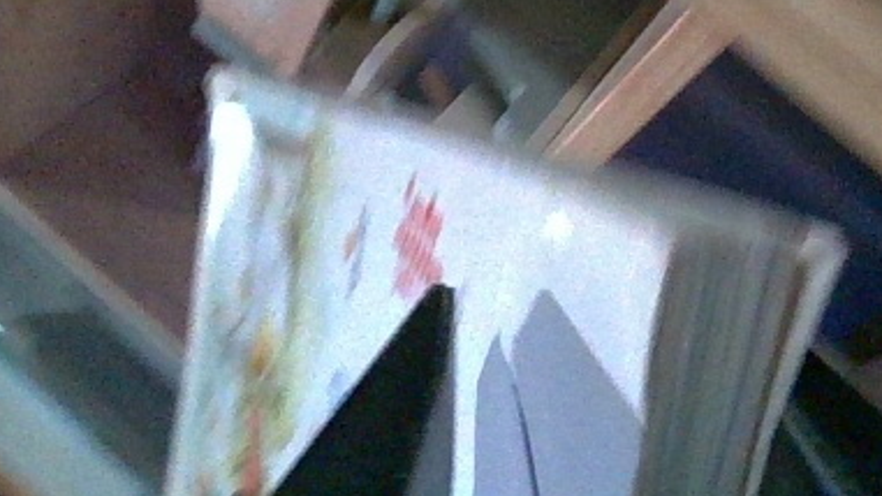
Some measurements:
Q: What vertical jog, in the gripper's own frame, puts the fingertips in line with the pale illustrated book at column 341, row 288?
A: Move 4.0 centimetres down.
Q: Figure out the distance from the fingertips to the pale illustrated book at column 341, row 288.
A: About 7.5 centimetres straight-line.
